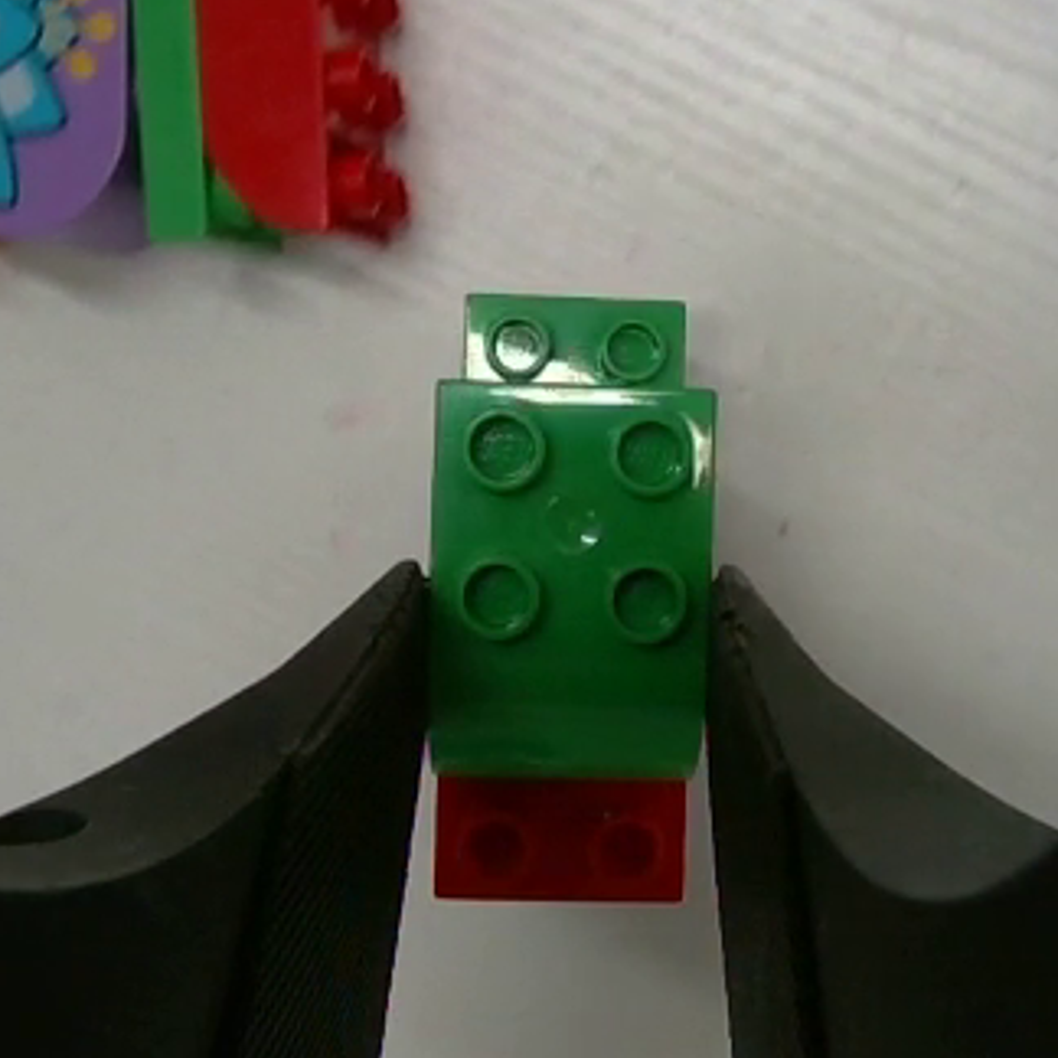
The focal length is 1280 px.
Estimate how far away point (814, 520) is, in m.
0.216
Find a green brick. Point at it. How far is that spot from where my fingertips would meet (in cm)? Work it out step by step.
Where the fingertips would meet: at (566, 599), depth ≈ 14.9 cm
Green brick: at (573, 494), depth ≈ 14.5 cm
Forward = object depth - fingertip depth = 14.5 - 14.9 = -0.4 cm
Right of the fingertips ≈ 0.1 cm
Down from the fingertips ≈ -1.2 cm
Distance = √(forward² + right² + down²) = √((-0.4)² + 0.1² + (-1.2)²) = 1.3 cm
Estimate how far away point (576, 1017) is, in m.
0.227
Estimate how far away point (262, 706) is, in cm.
10.1
